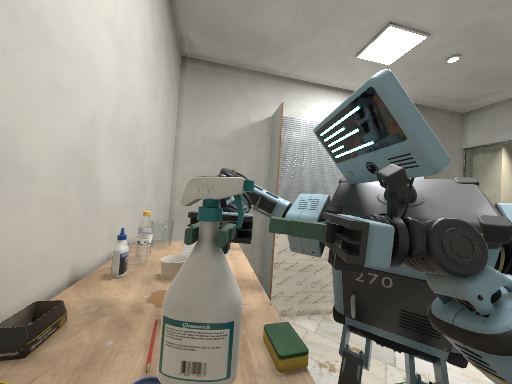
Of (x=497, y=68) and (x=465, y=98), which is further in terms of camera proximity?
(x=465, y=98)

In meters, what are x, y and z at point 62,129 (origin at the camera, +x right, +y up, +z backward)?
(-0.555, 0.179, -0.579)

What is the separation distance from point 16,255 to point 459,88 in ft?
12.845

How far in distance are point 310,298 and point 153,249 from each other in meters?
1.732

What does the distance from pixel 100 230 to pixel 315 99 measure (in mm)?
2588

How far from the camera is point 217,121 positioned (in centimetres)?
228.9

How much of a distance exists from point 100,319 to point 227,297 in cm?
44.8

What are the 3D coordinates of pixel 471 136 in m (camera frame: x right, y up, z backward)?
(3.171, 0.817, -2.969)

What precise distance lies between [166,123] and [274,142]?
1103mm

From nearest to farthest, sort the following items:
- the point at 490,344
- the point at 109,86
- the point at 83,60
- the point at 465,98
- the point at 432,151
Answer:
the point at 490,344 < the point at 432,151 < the point at 83,60 < the point at 109,86 < the point at 465,98

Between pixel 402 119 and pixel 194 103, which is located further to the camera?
pixel 194 103

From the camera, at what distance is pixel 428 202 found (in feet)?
1.604

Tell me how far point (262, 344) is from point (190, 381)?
0.242 meters

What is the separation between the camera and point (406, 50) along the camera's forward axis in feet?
6.223

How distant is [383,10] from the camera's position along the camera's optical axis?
155.2cm

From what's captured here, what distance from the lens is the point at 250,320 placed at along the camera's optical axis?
1.720ft

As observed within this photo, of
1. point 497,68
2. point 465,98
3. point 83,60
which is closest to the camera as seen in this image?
point 83,60

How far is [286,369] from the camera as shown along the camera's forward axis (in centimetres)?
37.3

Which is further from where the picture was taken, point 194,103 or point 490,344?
point 194,103

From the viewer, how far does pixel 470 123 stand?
9.815 ft

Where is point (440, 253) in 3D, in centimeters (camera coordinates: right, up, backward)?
(21.1, -7.0, -23.1)

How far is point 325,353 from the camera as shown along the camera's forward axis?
5.262ft

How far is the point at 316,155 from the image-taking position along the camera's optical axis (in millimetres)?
2519
